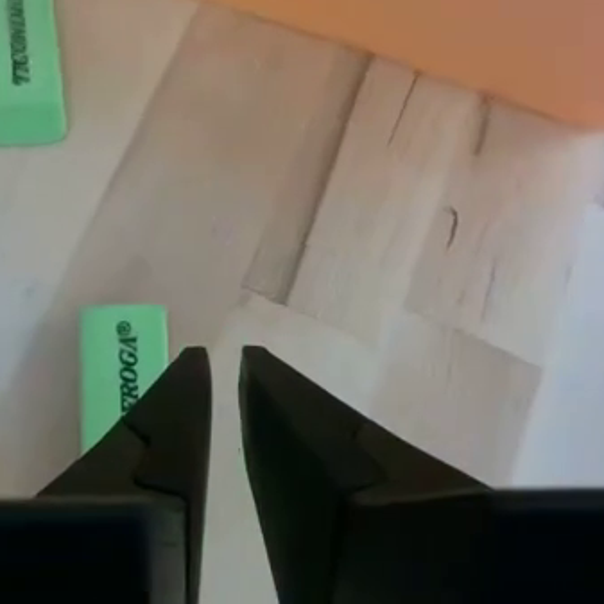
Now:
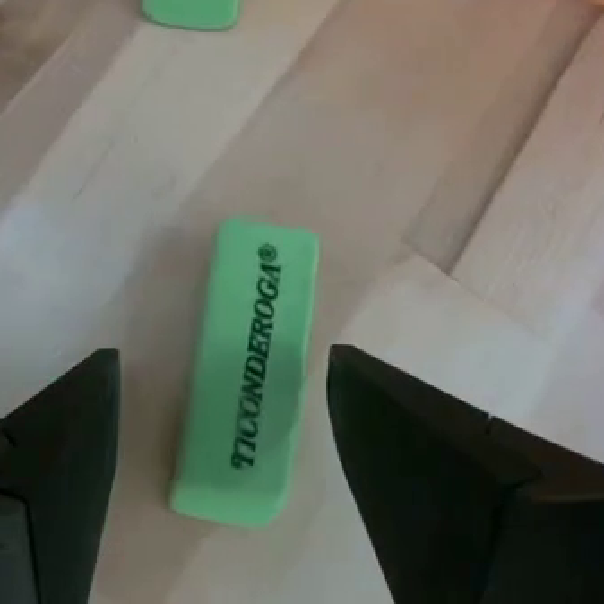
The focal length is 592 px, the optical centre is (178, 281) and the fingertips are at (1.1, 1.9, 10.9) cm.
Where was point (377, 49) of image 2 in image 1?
[192, 130]
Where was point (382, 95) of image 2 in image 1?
[203, 169]
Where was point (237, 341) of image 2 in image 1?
[110, 408]
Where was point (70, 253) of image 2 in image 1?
out of view
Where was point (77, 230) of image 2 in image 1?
out of view
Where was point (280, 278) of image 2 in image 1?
[137, 347]
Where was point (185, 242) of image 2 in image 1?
[55, 336]
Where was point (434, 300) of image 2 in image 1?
[275, 330]
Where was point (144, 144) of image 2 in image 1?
[8, 255]
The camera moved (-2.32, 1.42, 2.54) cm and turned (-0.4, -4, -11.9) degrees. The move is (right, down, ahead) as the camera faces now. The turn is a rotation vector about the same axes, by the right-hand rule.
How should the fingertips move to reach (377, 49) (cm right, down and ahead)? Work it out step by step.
In image 1: (192, 130)
Lens distortion: small
Corrected for the turn = (192, 130) rotated by (0.4, 4, 11.9) degrees = (265, 135)
Disparity in x = 265 - 377 = -112 px
Pixels from centre = 265 - 178 = 87 px
Depth = (focal length * move right - pixels from centre * move ahead) / disparity = (592 * (-2.32) - 87 * 2.54) / (-112) = (-1373.44 - 220.98) / (-112) = -1594.42 / (-112) = 14.2 cm
Right of the camera = (x - centre x) * depth / focal length = (377 - 178) * 14.2 / 592 = 4.8 cm
Down from the camera = (y - centre y) * depth / focal length = (49 - 281) * 14.2 / 592 = -5.6 cm
Offset = (right, down, depth) - fingertips = (4.8, -5.6, 14.2) - (1.1, 1.9, 10.9) = (3.7, -7.5, 3.3) cm
Between the fingers? no
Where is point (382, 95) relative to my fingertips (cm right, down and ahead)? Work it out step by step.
In image 1: (203, 169)
Lens distortion: small
Corrected for the turn = (203, 169) rotated by (0.4, 4, 11.9) degrees = (268, 176)
Disparity in x = 268 - 382 = -114 px
Pixels from centre = 268 - 178 = 90 px
Depth = (focal length * move right - pixels from centre * move ahead) / disparity = (592 * (-2.32) - 90 * 2.54) / (-114) = (-1373.44 - 228.6) / (-114) = -1602.04 / (-114) = 14.1 cm
Right of the camera = (x - centre x) * depth / focal length = (382 - 178) * 14.1 / 592 = 4.9 cm
Down from the camera = (y - centre y) * depth / focal length = (95 - 281) * 14.1 / 592 = -4.4 cm
Offset = (right, down, depth) - fingertips = (4.9, -4.4, 14.1) - (1.1, 1.9, 10.9) = (3.8, -6.3, 3.2) cm
Between the fingers? no
